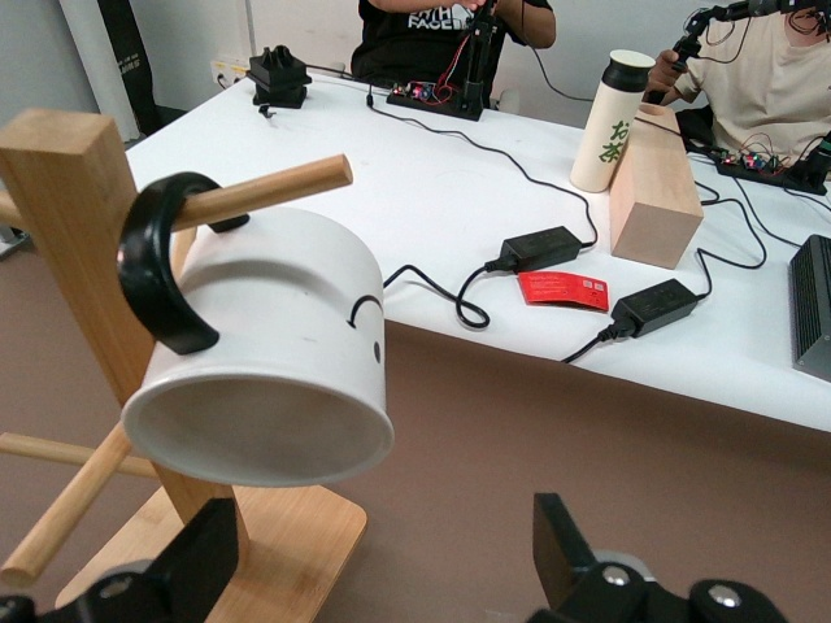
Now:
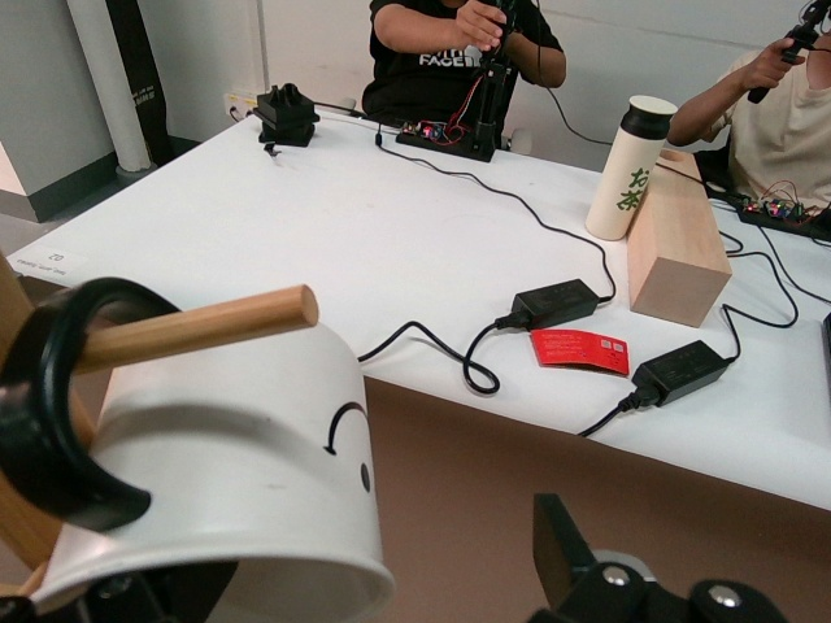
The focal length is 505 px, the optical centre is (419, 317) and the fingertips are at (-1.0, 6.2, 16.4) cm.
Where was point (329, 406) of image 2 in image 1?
[352, 286]
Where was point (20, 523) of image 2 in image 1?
[121, 360]
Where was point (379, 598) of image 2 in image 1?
[383, 442]
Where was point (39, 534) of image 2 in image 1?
[132, 369]
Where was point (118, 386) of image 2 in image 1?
[197, 250]
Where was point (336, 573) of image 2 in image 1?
[353, 411]
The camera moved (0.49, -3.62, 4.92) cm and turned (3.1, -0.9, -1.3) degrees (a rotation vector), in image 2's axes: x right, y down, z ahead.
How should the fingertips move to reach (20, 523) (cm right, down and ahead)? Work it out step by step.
Same point in image 1: (121, 360)
Lens distortion: small
Without the rotation = (121, 360) rotated by (-3.1, 0.9, 1.3) degrees = (129, 380)
Shift in y = 380 - 523 = -143 px
Pixels from centre = 380 - 317 = 63 px
Depth = (focal length · move down - pixels from centre · move ahead) / shift = (505 · (-3.62) - 63 · 4.92) / (-143) = (-1828.1 - 309.96) / (-143) = -2138.06 / (-143) = 15.0 cm
Right of the camera ≈ -12.0 cm
Down from the camera ≈ 6.2 cm
Offset = (right, down, depth) - fingertips = (-12.0, 6.2, 15.0) - (-1.0, 6.2, 16.4) = (-11.0, 0.0, -1.4) cm
Between the fingers? no
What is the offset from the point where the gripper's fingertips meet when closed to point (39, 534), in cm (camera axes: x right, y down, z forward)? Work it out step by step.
Same point in image 1: (132, 369)
Lens distortion: small
Without the rotation = (132, 369) rotated by (-3.1, 0.9, 1.3) degrees = (139, 390)
Shift in y = 390 - 534 = -144 px
Pixels from centre = 390 - 317 = 73 px
Depth = (focal length · move down - pixels from centre · move ahead) / shift = (505 · (-3.62) - 73 · 4.92) / (-144) = (-1828.1 - 359.16) / (-144) = -2187.26 / (-144) = 15.2 cm
Right of the camera ≈ -11.6 cm
Down from the camera ≈ 6.6 cm
Offset = (right, down, depth) - fingertips = (-11.6, 6.6, 15.2) - (-1.0, 6.2, 16.4) = (-10.6, 0.4, -1.2) cm
Between the fingers? no
